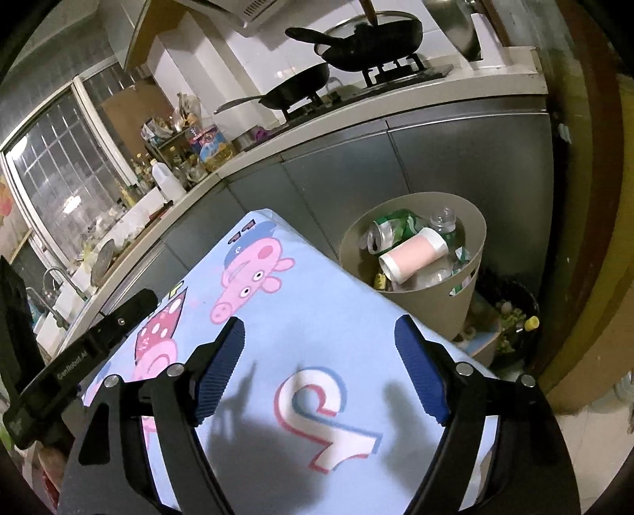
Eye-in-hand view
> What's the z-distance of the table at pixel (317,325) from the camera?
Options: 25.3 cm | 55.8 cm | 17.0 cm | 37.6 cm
25.3 cm
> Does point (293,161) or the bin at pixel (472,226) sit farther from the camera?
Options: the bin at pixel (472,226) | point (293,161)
point (293,161)
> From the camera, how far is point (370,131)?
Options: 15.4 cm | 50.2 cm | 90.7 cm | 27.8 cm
50.2 cm
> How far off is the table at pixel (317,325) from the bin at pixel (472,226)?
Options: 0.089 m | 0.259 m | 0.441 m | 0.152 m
0.259 m
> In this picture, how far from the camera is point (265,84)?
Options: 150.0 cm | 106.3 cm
106.3 cm
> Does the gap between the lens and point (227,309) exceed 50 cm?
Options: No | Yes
No
